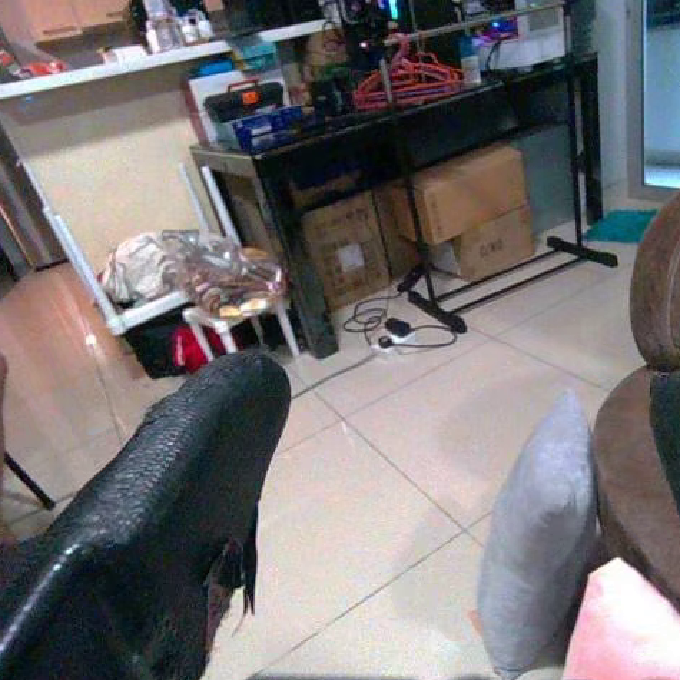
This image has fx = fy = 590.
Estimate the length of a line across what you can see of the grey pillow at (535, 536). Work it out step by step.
True size ~ 16.1 cm
Edge pixels: (491, 526), (592, 549)
Size in the image = sqrt((592 - 491)**2 + (549 - 526)**2) = 104 px
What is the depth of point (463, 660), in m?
0.989
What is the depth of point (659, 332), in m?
0.900
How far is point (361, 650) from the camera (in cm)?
104.2
